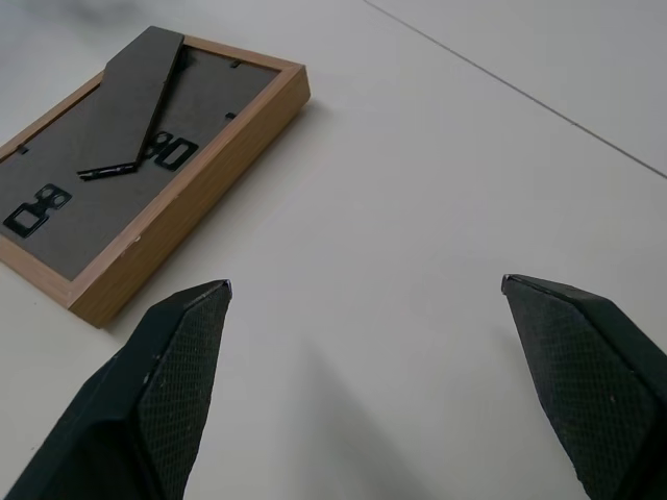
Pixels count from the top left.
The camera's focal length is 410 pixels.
Input: Does pixel 597,127 appear closer to the camera than pixel 179,71 in this picture? Return JSON.
Output: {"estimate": true}
Input: How far off is pixel 337,251 from whoever took this picture? Measure in millimetres. Return JSON.
Output: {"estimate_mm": 170}
Input: Please report the distance between the lens and pixel 547,295. Measure in millimetres. Return JSON.
Output: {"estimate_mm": 83}
Input: How far into the scene is pixel 24,151, counting from the camera? Measure in millimetres. Return JSON.
Output: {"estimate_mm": 211}
